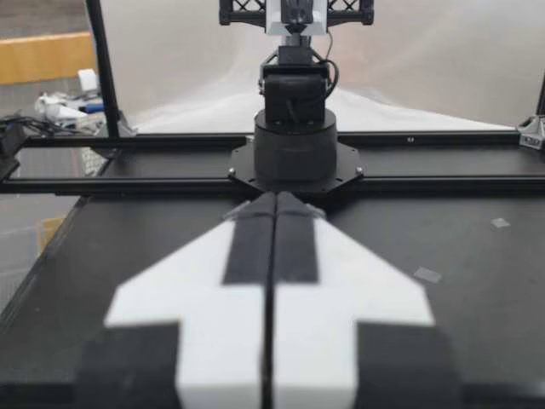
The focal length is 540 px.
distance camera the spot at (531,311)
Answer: 54.7 centimetres
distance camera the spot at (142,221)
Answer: 71.8 centimetres
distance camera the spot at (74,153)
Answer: 101.0 centimetres
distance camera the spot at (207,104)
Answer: 102.7 centimetres
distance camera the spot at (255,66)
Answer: 100.5 centimetres
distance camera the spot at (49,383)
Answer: 47.9 centimetres
